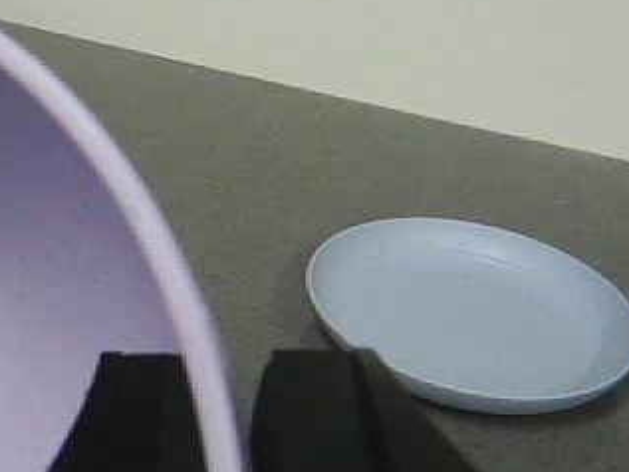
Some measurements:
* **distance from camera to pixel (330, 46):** 109.2 cm
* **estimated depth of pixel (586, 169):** 99.1 cm
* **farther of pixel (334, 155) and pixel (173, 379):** Pixel (334, 155)
